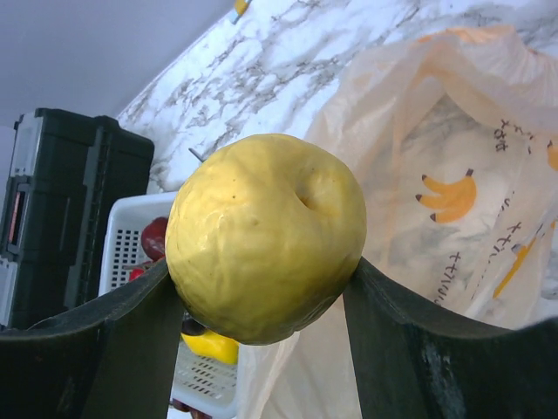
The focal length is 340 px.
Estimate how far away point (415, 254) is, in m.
0.373
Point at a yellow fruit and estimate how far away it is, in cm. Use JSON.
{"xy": [266, 230], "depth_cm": 9.7}
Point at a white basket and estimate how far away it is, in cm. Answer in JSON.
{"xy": [204, 384], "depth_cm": 43.3}
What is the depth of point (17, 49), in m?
0.640
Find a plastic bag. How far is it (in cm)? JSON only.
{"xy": [440, 121], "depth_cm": 37.5}
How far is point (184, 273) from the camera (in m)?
0.105
